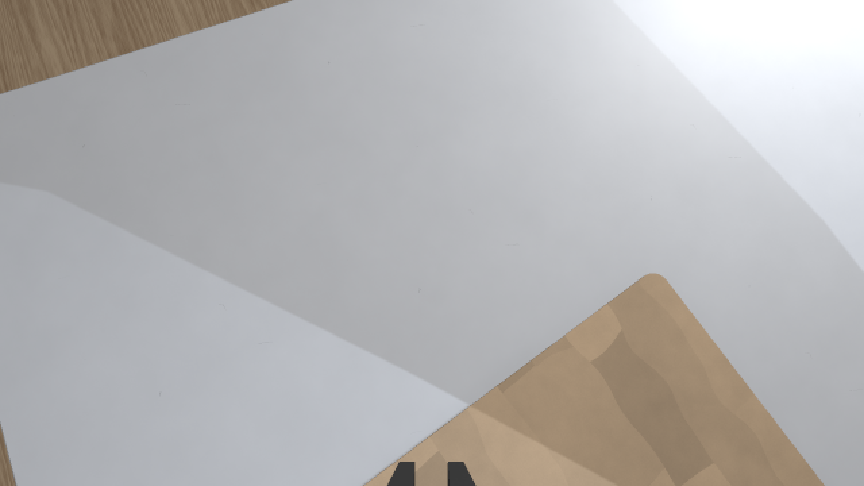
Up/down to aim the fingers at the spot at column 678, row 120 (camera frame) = up
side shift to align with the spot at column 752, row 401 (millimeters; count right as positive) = 243
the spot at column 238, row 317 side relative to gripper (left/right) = left
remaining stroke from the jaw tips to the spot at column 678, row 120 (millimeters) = 309
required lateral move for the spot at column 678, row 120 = right
